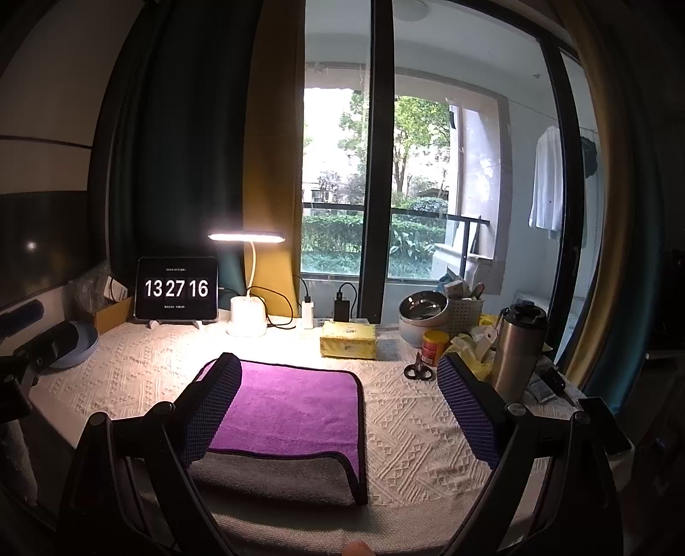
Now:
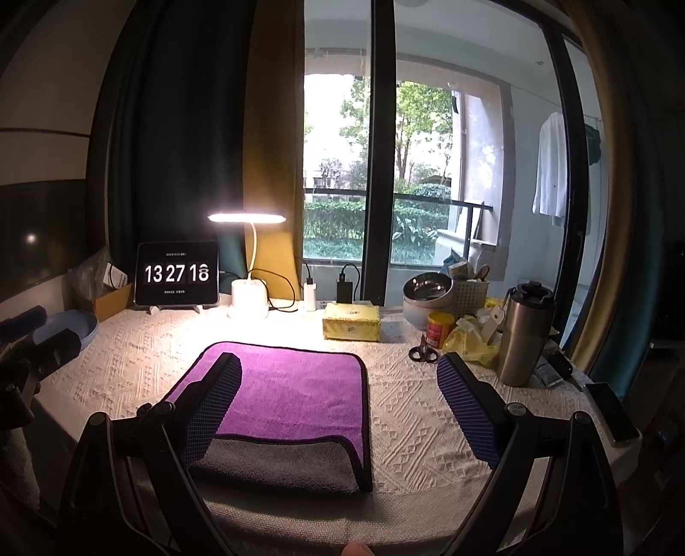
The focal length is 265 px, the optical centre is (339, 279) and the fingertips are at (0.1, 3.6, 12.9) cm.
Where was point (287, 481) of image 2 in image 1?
[287, 495]
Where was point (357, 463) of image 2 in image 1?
[353, 478]
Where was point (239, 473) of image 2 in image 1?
[240, 486]
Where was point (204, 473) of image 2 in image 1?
[207, 485]
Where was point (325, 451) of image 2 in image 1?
[322, 466]
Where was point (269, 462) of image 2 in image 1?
[269, 476]
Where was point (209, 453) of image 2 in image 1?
[211, 467]
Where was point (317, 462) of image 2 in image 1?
[315, 477]
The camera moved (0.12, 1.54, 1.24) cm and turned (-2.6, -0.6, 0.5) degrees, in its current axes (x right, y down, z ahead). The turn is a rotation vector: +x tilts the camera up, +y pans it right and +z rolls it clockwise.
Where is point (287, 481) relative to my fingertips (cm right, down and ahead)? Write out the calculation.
Match in image 1: (287, 495)
Lens distortion: too large to triangulate
Estimated depth ≈ 20.1 cm
Right of the camera ≈ -5.1 cm
Down from the camera ≈ 20.0 cm
From the fingertips = (right, down, depth) − fingertips = (-5.1, 20.0, 20.1) − (0.1, 3.6, 12.9) = (-5.2, 16.4, 7.2) cm
Is that point where the fingertips would close? no
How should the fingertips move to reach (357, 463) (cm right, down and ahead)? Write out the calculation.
Match in image 1: (353, 478)
Lens distortion: too large to triangulate
Estimated depth ≈ 22.3 cm
Right of the camera ≈ 1.9 cm
Down from the camera ≈ 18.9 cm
From the fingertips = (right, down, depth) − fingertips = (1.9, 18.9, 22.3) − (0.1, 3.6, 12.9) = (1.8, 15.3, 9.4) cm
Is that point where the fingertips would close? no
